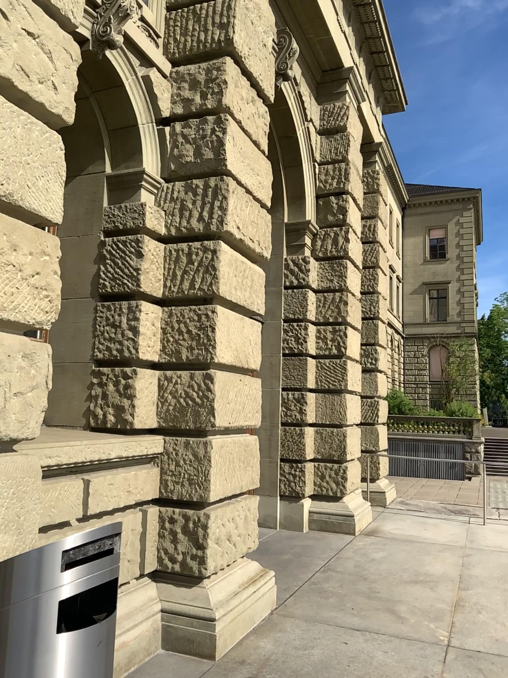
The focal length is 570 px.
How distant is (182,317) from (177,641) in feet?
7.48

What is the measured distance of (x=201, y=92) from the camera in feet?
15.1

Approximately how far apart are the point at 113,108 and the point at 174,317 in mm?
1730

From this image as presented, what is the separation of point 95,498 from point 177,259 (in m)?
1.85

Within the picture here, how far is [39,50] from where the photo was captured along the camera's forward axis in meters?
2.60

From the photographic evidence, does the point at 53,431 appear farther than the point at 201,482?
No

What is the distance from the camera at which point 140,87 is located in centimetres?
438

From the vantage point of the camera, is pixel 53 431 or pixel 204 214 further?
pixel 204 214

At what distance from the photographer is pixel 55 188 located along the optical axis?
2.65 metres

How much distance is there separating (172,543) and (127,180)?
280cm

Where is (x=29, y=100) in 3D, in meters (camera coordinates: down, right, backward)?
(-1.03, -0.99, -2.51)

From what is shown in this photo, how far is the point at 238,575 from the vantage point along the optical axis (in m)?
4.32

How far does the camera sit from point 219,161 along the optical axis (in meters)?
4.47

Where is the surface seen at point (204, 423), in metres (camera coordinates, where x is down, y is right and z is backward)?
(0.69, -0.37, -4.26)

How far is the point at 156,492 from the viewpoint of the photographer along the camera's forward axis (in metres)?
4.17

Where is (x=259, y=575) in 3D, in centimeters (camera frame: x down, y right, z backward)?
(192, 5, -448)

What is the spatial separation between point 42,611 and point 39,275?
143 cm

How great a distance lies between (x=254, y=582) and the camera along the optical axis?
439 cm

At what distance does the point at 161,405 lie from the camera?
423cm

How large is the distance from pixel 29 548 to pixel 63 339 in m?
2.27
